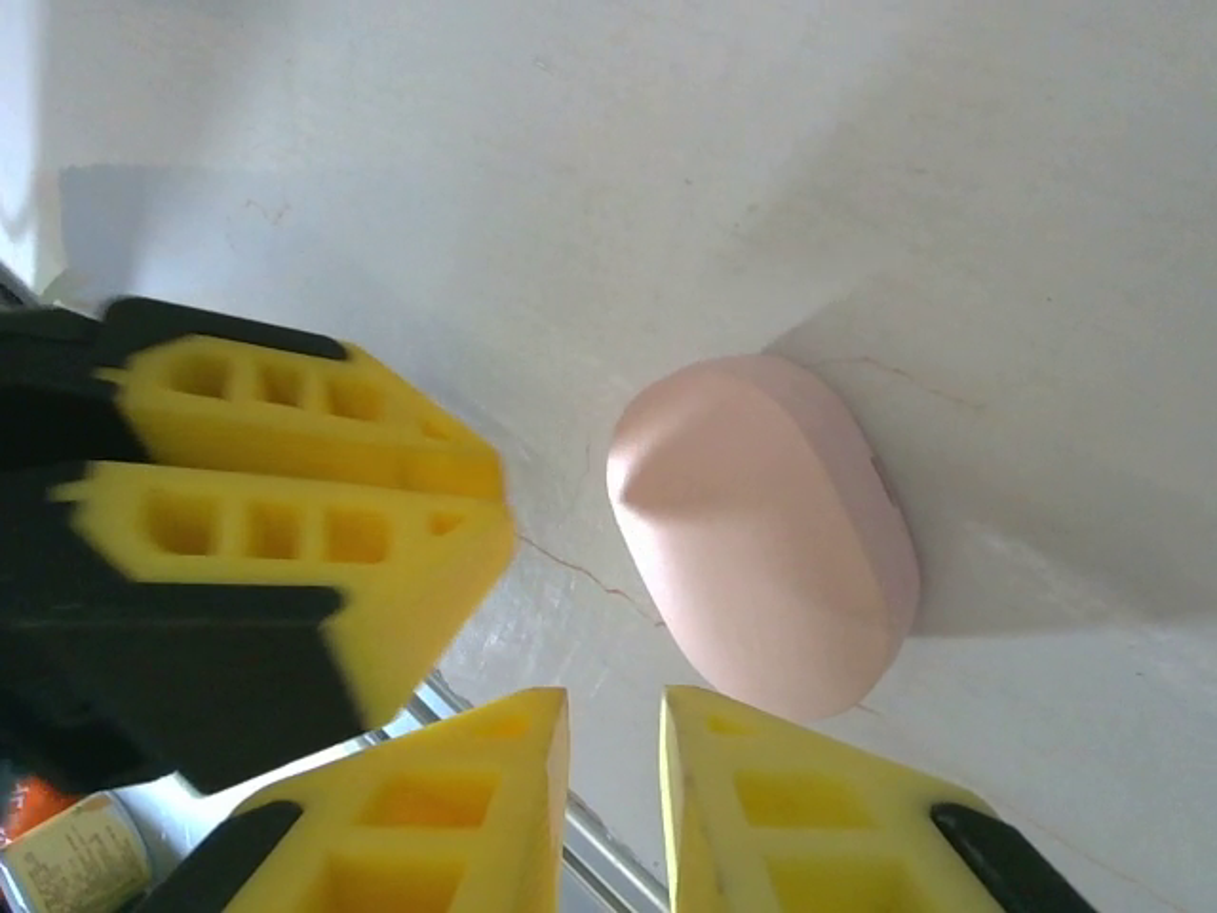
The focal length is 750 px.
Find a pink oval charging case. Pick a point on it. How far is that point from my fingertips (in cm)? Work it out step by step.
Where the fingertips would meet: at (615, 723), depth ≈ 9.4 cm
Pink oval charging case: at (771, 535), depth ≈ 11.0 cm
Forward = object depth - fingertip depth = 11.0 - 9.4 = 1.6 cm
Right of the fingertips ≈ 2.3 cm
Down from the fingertips ≈ -2.2 cm
Total distance = sqrt(forward^2 + right^2 + down^2) = sqrt(1.6^2 + 2.3^2 + (-2.2)^2) = 3.6 cm
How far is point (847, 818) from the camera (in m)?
0.068
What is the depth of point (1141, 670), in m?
0.109
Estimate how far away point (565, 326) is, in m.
0.156
